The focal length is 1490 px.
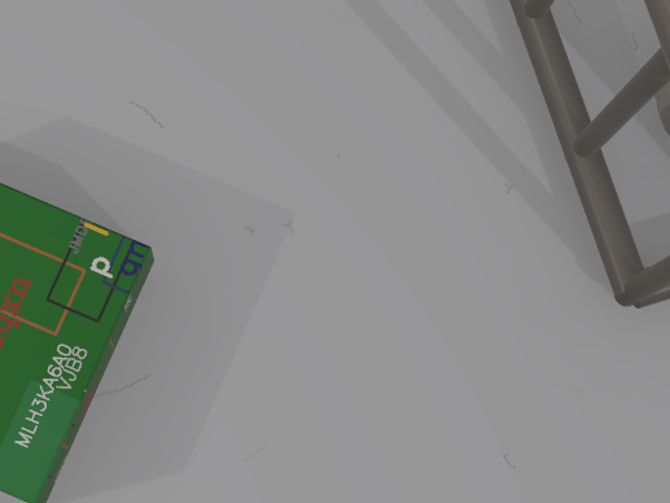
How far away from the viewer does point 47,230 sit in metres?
0.455

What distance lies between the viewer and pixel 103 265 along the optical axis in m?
0.455

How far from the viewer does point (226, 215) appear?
0.488m

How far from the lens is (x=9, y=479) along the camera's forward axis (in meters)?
0.441

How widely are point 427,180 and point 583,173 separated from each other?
51mm

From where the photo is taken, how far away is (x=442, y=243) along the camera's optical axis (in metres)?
0.492

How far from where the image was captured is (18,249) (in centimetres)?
45.4

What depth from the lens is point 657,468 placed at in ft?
1.587

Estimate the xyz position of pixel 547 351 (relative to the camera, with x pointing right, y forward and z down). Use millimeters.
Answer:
(69, 488, 32)

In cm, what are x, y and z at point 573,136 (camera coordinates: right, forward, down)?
(7.7, 48.8, -3.7)

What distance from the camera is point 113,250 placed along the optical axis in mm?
456

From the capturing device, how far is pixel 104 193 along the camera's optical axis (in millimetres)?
486

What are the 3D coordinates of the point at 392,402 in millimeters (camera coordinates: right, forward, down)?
(18, 481, 48)
